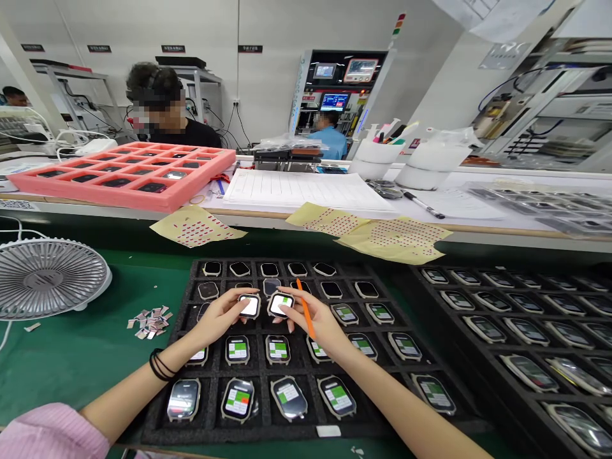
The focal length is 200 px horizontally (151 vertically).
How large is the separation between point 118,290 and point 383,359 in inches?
21.05

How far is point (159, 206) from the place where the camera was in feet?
0.86

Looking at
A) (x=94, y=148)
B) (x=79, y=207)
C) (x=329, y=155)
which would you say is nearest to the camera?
(x=79, y=207)

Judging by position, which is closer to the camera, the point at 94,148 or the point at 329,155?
the point at 94,148

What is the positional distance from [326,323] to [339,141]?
2306mm

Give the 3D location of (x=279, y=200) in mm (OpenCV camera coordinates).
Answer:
(-49, -69, 368)

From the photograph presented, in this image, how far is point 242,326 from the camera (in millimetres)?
344

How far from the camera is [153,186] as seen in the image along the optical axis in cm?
28.5

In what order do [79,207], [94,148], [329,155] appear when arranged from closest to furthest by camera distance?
1. [79,207]
2. [94,148]
3. [329,155]

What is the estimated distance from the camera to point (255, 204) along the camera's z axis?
0.35 metres

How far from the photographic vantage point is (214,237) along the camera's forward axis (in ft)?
1.23

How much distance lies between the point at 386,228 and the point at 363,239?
4.6 cm

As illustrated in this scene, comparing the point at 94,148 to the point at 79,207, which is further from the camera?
the point at 94,148

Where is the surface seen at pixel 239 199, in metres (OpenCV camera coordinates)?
(-0.117, -0.073, 0.346)

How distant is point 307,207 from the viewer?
0.33 metres

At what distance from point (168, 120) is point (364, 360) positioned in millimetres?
1225

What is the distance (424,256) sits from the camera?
464mm

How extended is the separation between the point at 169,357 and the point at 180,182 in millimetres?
344

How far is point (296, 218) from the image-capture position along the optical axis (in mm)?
347

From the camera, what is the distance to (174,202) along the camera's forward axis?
0.28 metres

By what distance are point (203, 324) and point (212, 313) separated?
0.86 inches

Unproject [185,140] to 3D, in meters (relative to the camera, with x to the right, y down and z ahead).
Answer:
(-0.605, -0.612, 0.922)
